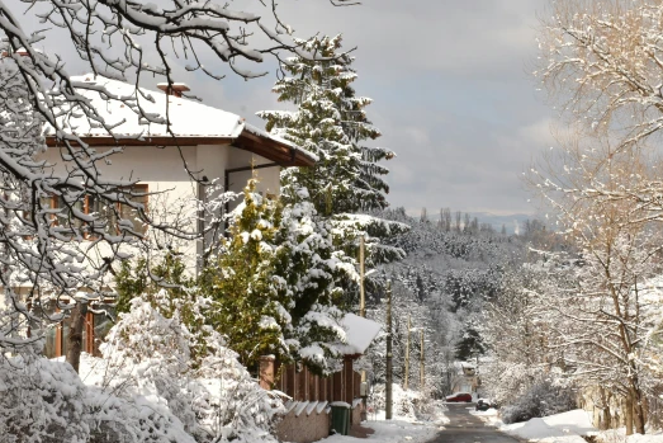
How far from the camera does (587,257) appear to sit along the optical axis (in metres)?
28.1

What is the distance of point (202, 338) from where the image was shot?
19065mm

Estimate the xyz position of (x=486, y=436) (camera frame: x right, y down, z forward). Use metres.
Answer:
(6.33, 8.77, 37.78)

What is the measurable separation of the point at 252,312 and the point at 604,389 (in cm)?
1720

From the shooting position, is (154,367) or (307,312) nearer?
(154,367)

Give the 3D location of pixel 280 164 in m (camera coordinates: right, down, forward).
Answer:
(-1.55, -1.75, 27.89)

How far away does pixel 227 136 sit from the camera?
2314 centimetres

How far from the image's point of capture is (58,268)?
7644 mm

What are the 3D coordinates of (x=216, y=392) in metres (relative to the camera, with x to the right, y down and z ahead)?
(-2.27, 3.37, 18.02)

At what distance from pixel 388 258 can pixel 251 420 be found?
2597 cm

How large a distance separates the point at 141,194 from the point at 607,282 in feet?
70.6

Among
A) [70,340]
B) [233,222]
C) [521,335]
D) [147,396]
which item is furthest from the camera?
[521,335]

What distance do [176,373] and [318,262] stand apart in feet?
25.0

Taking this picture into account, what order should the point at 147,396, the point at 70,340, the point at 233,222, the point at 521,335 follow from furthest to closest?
the point at 521,335 → the point at 233,222 → the point at 70,340 → the point at 147,396

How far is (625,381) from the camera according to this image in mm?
27106

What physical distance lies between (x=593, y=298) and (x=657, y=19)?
13.5m

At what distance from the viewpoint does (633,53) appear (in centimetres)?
1768

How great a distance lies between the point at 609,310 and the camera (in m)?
28.7

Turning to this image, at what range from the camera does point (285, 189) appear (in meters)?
31.9

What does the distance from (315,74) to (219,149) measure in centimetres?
1431

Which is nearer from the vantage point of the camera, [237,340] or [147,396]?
[147,396]

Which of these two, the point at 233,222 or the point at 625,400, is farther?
the point at 625,400

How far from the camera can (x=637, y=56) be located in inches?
693
